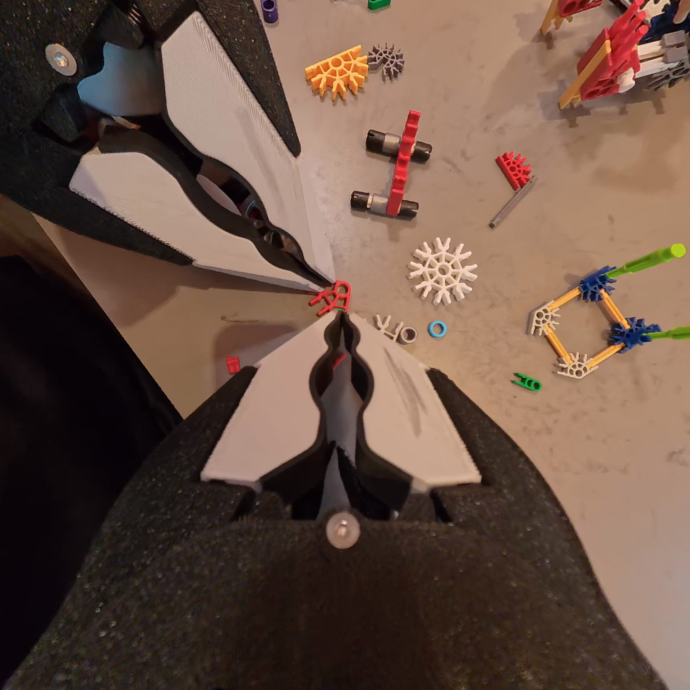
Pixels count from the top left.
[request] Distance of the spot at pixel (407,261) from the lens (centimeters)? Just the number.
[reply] 16.9
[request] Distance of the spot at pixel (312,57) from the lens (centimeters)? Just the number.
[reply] 18.1
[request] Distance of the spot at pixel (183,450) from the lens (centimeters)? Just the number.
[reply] 6.9
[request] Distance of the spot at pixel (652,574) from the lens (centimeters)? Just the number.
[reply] 15.3
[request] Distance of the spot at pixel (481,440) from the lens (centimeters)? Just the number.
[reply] 7.3
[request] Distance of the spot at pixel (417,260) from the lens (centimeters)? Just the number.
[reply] 16.9
